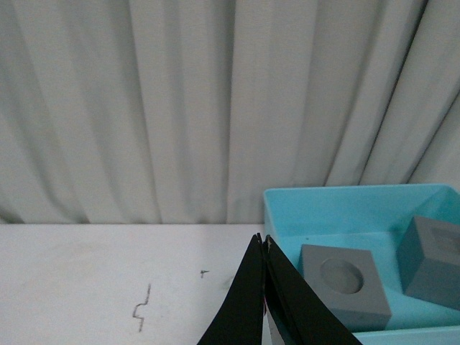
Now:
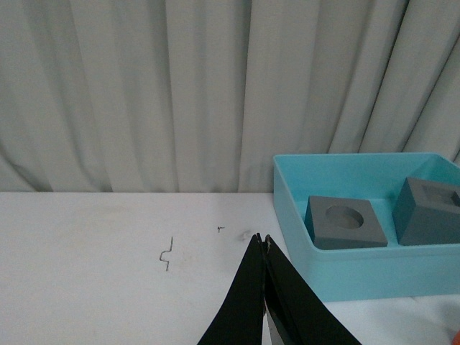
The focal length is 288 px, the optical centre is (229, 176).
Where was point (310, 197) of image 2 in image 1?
[303, 245]
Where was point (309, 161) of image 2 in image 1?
[304, 195]
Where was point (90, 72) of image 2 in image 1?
[49, 103]
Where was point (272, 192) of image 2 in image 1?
[263, 224]
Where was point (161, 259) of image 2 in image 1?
[135, 315]
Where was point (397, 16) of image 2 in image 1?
[407, 37]
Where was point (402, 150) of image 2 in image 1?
[408, 180]
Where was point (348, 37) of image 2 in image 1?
[349, 61]
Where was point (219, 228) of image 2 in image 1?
[203, 273]
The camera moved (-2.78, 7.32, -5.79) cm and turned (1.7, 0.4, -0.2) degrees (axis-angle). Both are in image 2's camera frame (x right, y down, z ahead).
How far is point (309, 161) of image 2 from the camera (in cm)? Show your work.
Match in image 1: (304, 195)
Lens distortion: small
Without the rotation = (304, 195) rotated by (-1.7, -0.4, 0.2) degrees = (302, 204)
Parallax in y = 204 - 161 = 43 px
Pixels from centre = 204 - 176 = 28 px
Depth = (focal length * move down - pixels from centre * move ahead) / parallax = (288 * 7.32 - 28 * (-5.79)) / 43 = (2108.16 - (-162.12)) / 43 = 2270.28 / 43 = 52.8 cm
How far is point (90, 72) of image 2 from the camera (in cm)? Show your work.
Match in image 1: (49, 103)
Lens distortion: small
Without the rotation = (49, 103) rotated by (-1.7, -0.4, 0.2) degrees = (48, 111)
Parallax in x = 48 - 90 = -42 px
Pixels from centre = 48 - 229 = -181 px
Depth = (focal length * move right - pixels from centre * move ahead) / parallax = (288 * (-2.78) - (-181) * (-5.79)) / (-42) = (-800.64 - 1047.99) / (-42) = -1848.63 / (-42) = 44.0 cm
